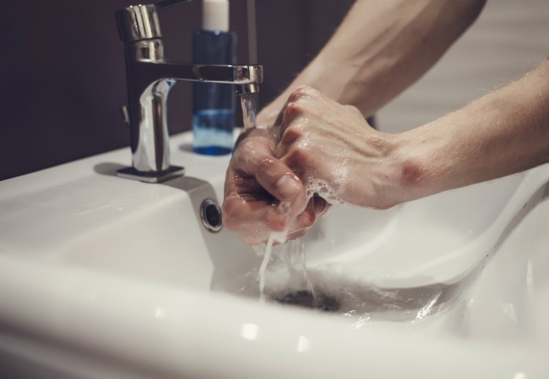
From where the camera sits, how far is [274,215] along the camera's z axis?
36cm

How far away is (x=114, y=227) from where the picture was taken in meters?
0.38

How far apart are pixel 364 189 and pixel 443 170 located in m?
0.06

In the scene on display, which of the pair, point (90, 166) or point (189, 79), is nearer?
point (189, 79)

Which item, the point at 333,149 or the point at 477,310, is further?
the point at 333,149

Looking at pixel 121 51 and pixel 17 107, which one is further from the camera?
pixel 121 51

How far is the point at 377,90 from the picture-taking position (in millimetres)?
624

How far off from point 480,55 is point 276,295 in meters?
0.62

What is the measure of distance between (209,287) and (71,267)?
0.65ft

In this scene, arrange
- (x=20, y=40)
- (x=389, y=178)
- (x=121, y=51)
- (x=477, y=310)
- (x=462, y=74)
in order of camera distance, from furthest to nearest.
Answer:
(x=462, y=74) → (x=121, y=51) → (x=20, y=40) → (x=389, y=178) → (x=477, y=310)

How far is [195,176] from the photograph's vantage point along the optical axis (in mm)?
516

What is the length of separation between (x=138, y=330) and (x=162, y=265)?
21 cm

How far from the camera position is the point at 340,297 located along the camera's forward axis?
0.45 meters

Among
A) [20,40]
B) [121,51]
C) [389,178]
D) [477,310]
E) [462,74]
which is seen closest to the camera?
[477,310]

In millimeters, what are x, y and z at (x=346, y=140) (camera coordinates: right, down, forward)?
(58, -39, 395)

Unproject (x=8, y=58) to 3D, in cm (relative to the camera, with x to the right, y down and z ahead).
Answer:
(-24, -12, 45)

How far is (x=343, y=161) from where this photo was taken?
1.26 feet

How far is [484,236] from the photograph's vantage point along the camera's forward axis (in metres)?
0.52

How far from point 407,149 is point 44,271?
27cm

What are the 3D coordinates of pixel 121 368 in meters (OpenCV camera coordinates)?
(-0.07, 0.08, 0.21)

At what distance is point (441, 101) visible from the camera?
2.91 ft

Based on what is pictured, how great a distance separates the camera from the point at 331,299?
446 mm

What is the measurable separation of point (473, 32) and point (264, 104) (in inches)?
14.9
